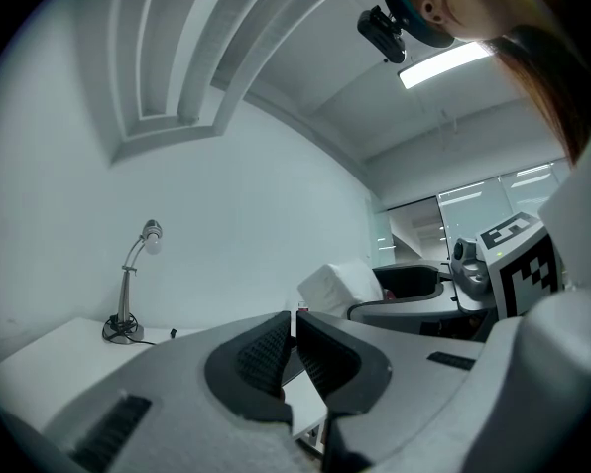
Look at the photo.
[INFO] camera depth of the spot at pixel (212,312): 61.1 centimetres.
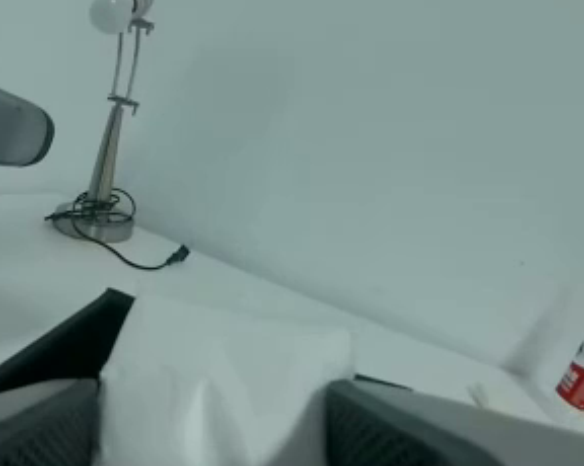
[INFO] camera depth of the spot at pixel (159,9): 55.8 centimetres.
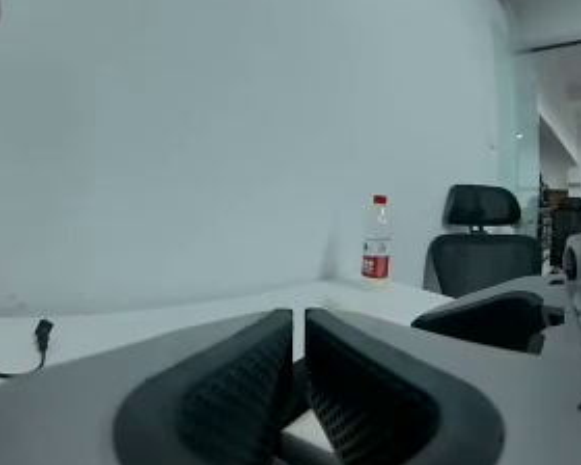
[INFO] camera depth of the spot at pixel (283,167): 68.2 centimetres.
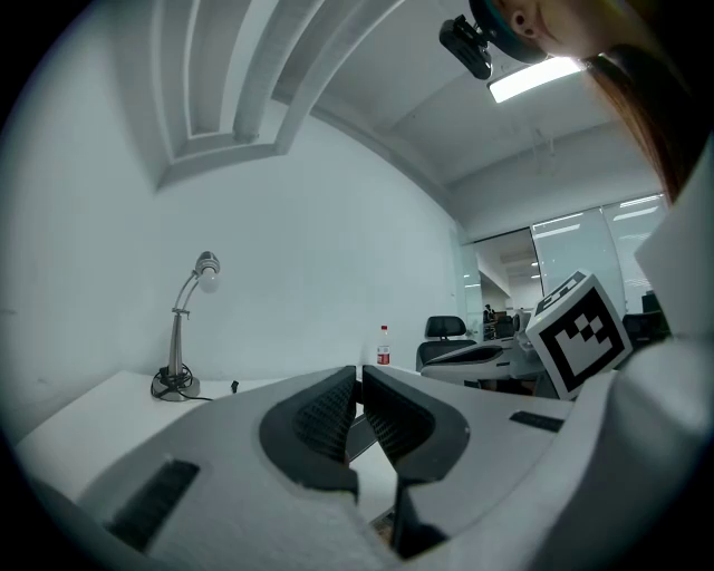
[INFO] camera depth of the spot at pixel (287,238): 72.1 centimetres.
